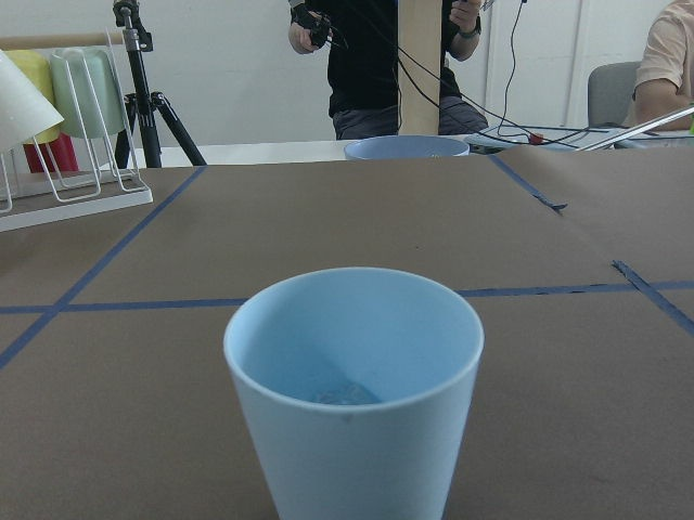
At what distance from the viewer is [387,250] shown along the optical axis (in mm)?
413

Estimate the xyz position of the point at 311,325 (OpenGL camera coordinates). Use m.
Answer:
(-0.013, -0.023, -0.186)

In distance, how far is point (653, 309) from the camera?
0.31 metres

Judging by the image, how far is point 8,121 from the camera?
46.4 cm

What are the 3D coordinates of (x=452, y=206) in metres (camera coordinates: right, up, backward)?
(0.106, 0.057, -0.510)

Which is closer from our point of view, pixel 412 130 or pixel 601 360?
pixel 601 360

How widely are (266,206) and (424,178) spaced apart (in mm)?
200

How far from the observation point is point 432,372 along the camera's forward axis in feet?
0.59

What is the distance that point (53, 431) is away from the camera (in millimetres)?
236

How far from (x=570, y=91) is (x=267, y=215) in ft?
8.01

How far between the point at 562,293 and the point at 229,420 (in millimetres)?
229

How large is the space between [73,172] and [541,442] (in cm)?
67.5

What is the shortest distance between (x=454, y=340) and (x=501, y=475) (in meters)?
0.07

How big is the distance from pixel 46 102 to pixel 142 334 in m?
0.32

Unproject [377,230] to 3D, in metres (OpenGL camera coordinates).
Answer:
(0.027, 0.030, -0.458)

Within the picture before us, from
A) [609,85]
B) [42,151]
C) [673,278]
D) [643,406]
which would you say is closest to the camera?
[643,406]

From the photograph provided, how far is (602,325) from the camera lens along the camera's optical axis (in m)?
0.30

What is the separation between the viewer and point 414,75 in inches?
47.84

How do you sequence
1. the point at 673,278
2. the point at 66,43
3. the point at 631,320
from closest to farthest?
the point at 631,320, the point at 673,278, the point at 66,43

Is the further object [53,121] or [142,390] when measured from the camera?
[53,121]

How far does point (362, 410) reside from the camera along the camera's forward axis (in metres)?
0.12

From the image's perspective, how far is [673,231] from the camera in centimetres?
42.7

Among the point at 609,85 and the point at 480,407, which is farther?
the point at 609,85
